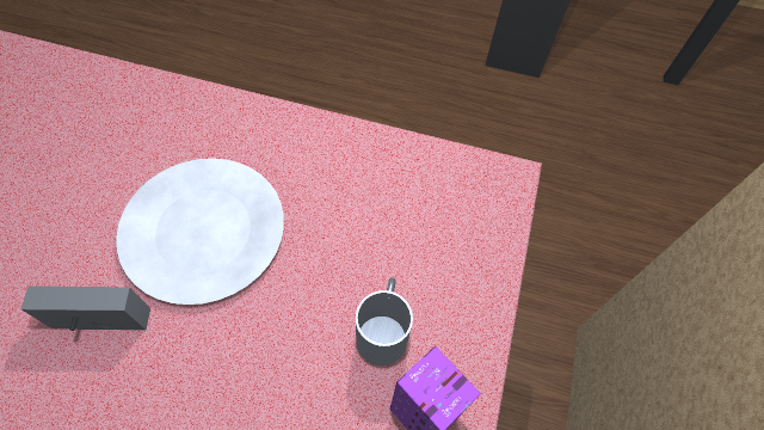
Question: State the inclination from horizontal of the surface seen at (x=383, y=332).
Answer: 0°

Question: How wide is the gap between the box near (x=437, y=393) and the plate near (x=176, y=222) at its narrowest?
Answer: 280mm

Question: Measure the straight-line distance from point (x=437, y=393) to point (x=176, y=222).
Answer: 531mm

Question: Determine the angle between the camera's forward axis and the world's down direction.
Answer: 29°

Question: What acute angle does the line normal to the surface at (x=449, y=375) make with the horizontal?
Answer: 90°

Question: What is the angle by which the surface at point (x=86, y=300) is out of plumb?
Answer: 90°

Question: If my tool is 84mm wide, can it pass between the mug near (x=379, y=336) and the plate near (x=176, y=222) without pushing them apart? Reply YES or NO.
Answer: YES

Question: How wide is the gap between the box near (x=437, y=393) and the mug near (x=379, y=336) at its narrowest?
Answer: 43mm

